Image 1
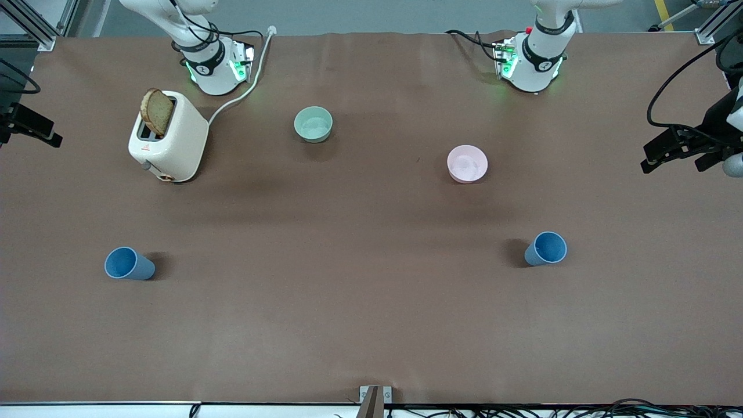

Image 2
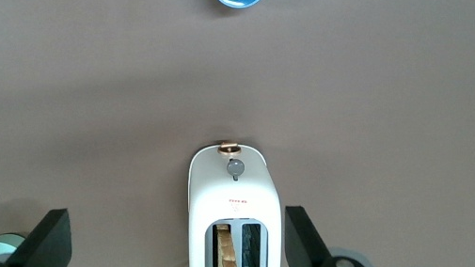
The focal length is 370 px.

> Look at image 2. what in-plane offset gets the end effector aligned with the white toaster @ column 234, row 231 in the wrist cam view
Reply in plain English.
Go 0.060 m right and 0.191 m down.
